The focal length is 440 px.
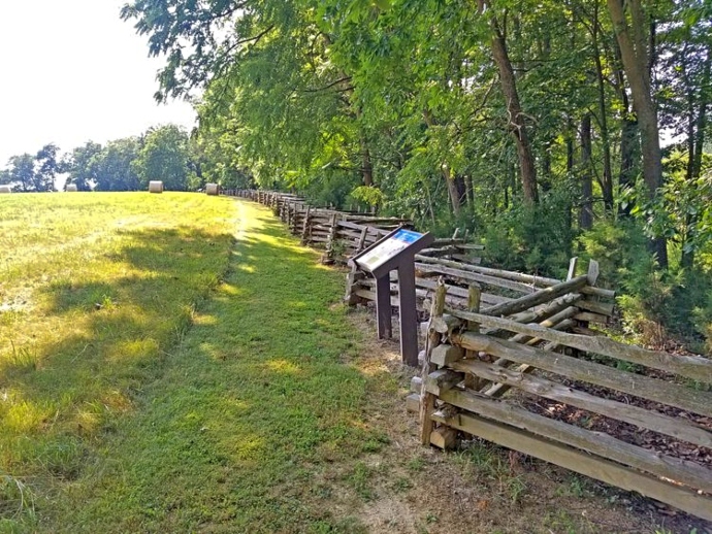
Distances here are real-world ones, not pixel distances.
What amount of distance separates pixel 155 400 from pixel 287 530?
2133 mm

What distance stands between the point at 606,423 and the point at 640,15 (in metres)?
7.52

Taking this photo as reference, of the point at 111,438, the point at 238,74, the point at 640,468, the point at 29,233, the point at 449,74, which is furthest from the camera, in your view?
the point at 238,74

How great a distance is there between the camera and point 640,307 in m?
5.81

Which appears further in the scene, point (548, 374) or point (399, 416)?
point (548, 374)

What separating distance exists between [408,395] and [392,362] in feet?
3.35

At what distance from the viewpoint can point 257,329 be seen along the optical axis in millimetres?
6305

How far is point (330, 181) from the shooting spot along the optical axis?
19109mm

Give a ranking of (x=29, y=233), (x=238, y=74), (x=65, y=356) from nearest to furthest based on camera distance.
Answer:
(x=65, y=356) → (x=29, y=233) → (x=238, y=74)

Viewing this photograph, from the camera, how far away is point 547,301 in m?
4.89

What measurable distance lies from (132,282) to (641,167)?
968 centimetres

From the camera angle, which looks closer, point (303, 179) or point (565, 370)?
point (565, 370)

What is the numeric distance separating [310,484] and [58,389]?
2.68 meters

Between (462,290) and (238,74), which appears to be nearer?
(462,290)

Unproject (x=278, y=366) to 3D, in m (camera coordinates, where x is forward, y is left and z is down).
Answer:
(5.11, 0.90, 1.14)

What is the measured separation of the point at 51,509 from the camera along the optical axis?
2840 mm

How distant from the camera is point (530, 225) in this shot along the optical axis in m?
8.40

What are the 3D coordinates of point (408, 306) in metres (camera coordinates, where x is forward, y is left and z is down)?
(5.45, -0.64, 0.49)

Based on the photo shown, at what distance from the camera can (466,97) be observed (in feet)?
36.4

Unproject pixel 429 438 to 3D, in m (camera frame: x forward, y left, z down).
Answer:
(3.75, -0.62, 1.45)

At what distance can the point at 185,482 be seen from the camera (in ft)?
10.3

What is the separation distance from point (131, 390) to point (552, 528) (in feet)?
12.5

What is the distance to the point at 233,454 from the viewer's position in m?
3.49
